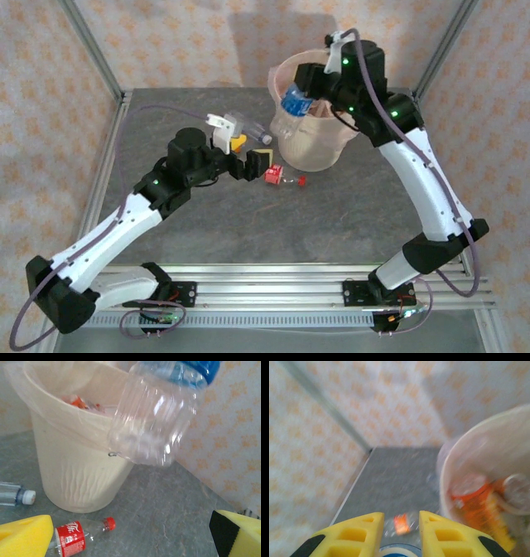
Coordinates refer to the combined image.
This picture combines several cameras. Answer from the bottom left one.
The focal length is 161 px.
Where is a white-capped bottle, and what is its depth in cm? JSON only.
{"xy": [16, 496], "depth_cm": 35.0}
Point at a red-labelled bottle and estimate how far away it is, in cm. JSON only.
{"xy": [75, 537], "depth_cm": 31.7}
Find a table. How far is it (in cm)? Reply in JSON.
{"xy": [171, 508], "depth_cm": 52.5}
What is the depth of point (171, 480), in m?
0.624
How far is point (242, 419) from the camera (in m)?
0.566
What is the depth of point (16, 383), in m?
0.215
